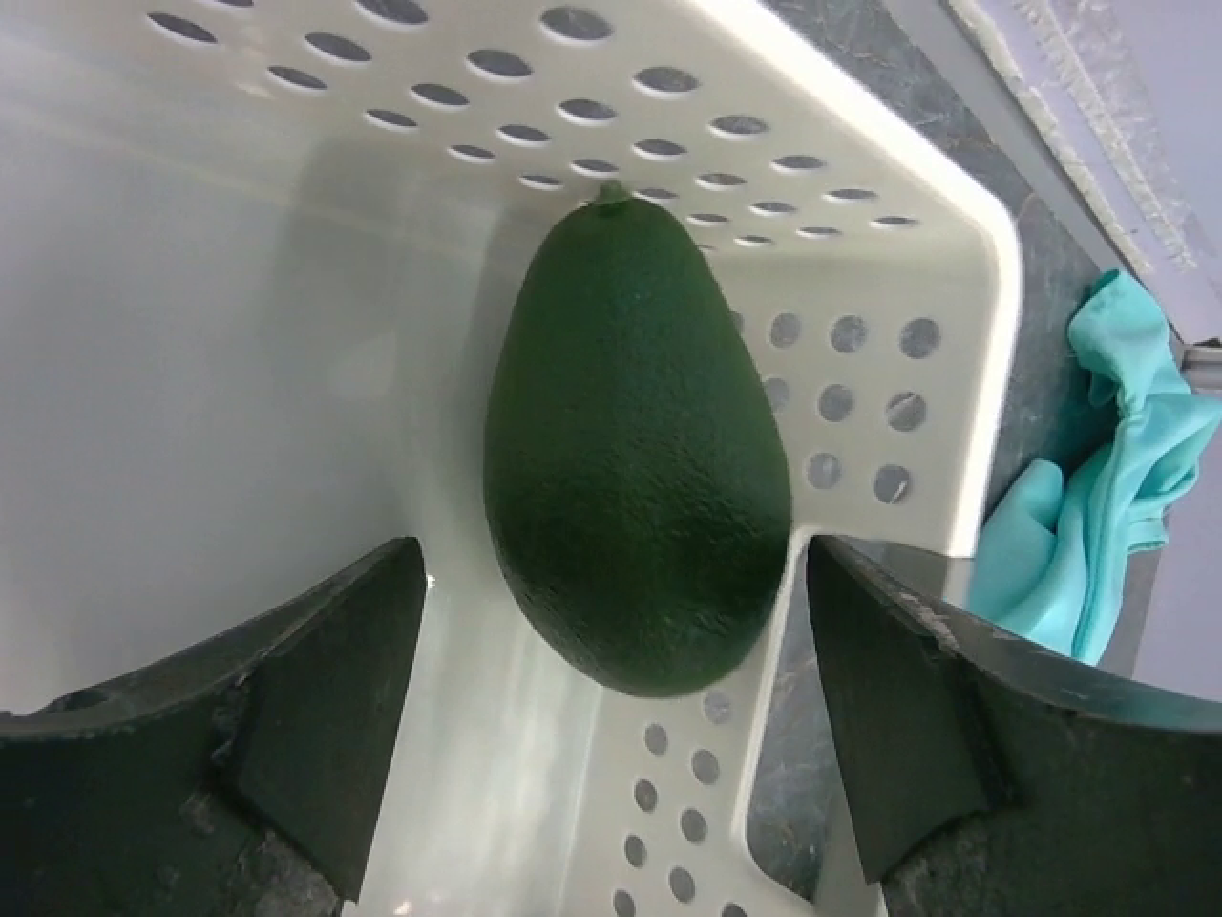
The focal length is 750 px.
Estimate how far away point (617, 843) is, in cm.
18.9
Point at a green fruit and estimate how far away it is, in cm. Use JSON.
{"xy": [638, 507], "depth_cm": 12.3}
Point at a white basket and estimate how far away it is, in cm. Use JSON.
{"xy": [260, 277], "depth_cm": 12.3}
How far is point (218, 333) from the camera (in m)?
0.121
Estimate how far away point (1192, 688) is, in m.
0.622
